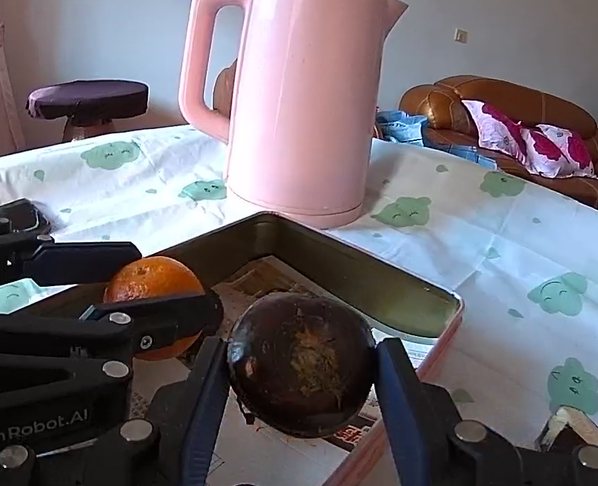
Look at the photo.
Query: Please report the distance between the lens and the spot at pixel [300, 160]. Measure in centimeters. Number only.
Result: 36.1
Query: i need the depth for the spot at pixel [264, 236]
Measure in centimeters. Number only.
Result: 30.1
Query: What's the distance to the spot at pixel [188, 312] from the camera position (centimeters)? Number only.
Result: 14.9
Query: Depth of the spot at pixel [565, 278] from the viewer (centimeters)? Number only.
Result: 33.1
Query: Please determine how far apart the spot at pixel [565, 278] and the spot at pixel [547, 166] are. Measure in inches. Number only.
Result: 92.5
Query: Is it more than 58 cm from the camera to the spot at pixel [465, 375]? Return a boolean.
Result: False
